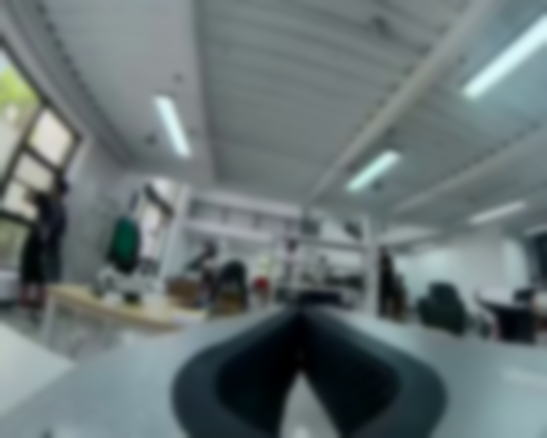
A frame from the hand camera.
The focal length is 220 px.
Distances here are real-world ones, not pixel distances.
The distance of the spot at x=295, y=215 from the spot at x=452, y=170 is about 13.3 ft.
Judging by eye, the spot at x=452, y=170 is 9.3 ft from the camera.
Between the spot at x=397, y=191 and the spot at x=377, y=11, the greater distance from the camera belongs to the spot at x=397, y=191.
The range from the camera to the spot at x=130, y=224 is 14.1 ft.
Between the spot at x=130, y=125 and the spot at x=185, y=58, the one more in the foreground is the spot at x=185, y=58.
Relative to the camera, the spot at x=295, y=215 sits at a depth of 20.4 ft.
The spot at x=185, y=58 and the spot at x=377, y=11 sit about 5.2 ft from each other.
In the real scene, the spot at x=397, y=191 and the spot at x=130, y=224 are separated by 17.6 ft, point to point.
